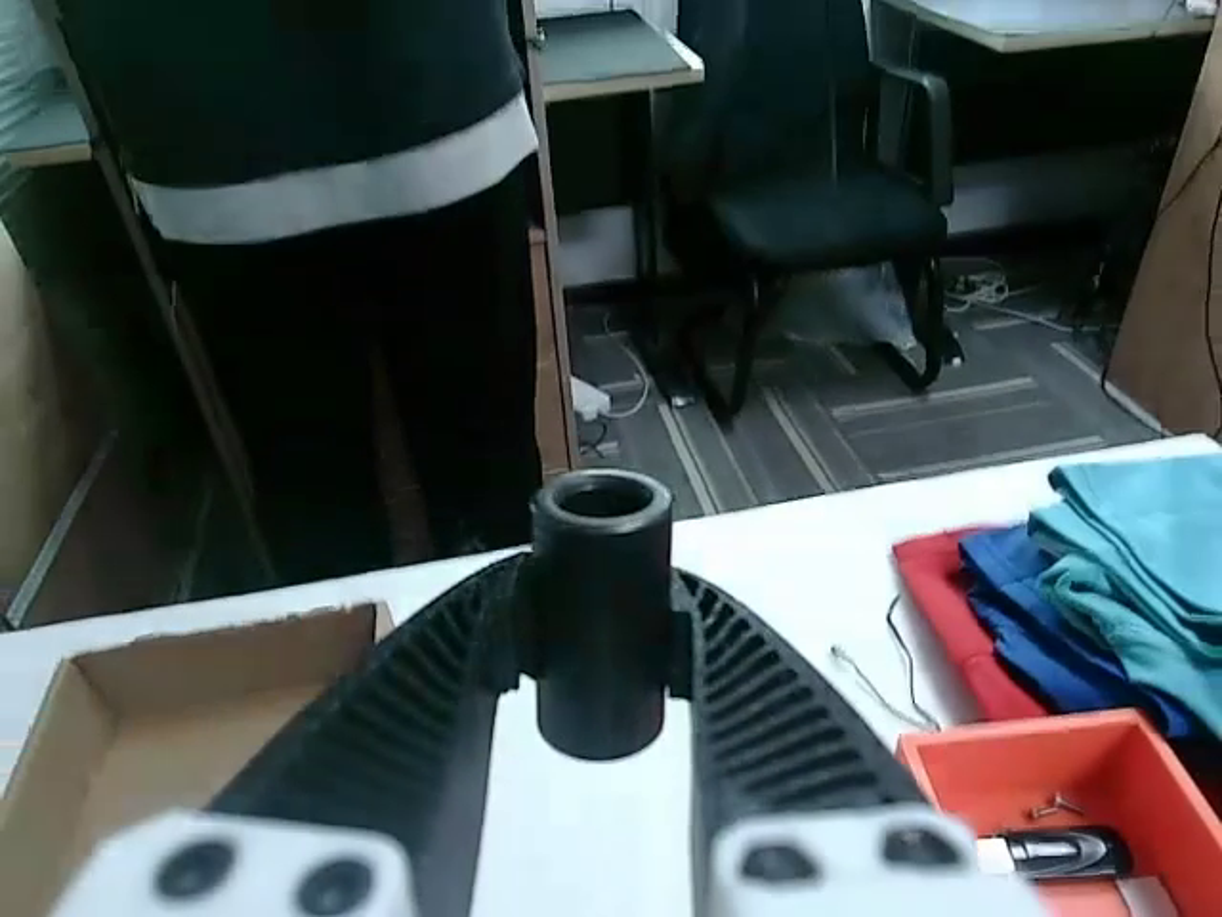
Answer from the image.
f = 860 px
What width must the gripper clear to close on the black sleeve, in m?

around 0.024 meters

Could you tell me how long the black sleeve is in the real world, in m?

around 0.049 meters

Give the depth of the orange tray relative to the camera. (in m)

around 0.358 meters

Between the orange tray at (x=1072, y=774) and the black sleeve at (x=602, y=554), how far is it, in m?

around 0.319 meters

